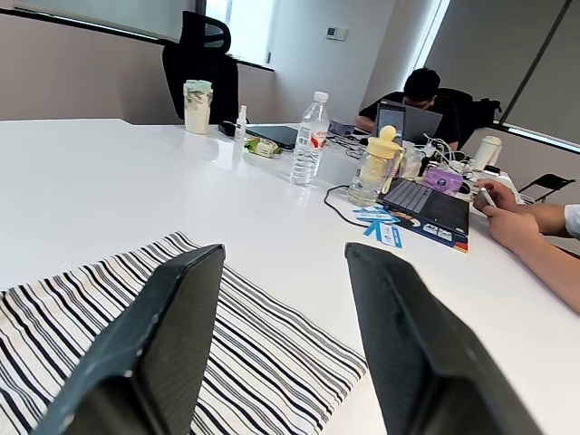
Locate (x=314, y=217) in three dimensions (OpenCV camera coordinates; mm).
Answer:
(52, -32, 541)

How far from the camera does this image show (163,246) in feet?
1.220

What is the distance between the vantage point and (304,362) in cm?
26.5

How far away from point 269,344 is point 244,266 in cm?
12.5

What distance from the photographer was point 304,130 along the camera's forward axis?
25.25 inches

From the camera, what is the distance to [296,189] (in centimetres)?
64.7

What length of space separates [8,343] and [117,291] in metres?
0.091

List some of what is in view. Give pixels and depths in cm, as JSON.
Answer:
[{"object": "laptop", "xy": [427, 204], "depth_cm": 71.5}]

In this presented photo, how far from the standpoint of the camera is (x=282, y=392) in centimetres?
23.6

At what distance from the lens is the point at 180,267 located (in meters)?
0.073

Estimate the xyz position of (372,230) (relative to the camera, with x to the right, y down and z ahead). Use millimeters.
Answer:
(166, -7, 547)

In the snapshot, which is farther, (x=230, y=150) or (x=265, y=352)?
(x=230, y=150)

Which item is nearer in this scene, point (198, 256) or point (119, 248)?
point (198, 256)

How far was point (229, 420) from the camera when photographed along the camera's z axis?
21.0 centimetres

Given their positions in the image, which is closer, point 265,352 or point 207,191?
point 265,352

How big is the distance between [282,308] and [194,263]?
0.834 ft

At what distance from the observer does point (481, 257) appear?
53.9cm
